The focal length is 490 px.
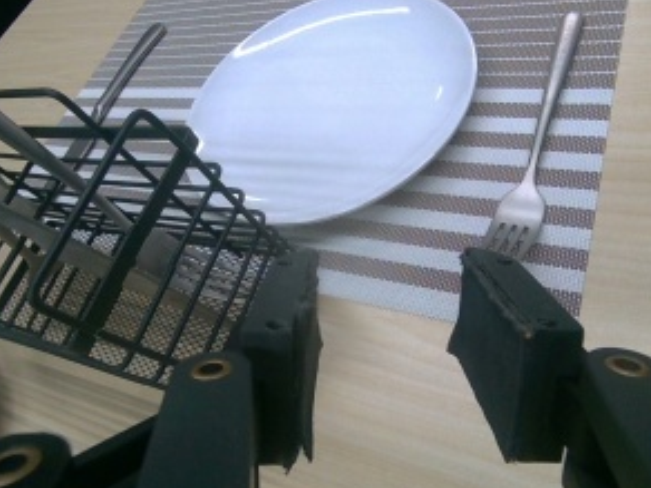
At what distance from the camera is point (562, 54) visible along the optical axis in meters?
0.278

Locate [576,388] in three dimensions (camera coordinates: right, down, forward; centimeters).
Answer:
(3.6, 2.1, 6.8)

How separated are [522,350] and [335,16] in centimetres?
34.4

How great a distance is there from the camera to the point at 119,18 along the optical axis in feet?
1.692

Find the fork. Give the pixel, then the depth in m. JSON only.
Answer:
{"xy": [531, 174], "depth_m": 0.249}

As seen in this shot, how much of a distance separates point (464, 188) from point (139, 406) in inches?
8.55

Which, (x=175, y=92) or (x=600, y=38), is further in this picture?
(x=175, y=92)

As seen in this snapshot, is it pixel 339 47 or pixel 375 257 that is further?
pixel 339 47

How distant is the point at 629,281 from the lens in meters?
0.209

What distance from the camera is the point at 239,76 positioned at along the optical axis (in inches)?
14.58

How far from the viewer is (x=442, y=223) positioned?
10.11 inches

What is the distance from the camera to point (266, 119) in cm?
34.2

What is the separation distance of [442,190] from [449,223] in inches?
0.89

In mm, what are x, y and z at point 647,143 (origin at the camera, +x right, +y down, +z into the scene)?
(163, -51, 237)

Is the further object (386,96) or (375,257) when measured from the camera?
(386,96)

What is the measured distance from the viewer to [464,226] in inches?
9.90

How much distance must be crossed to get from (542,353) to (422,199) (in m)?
0.206

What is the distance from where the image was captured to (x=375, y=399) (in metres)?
0.226
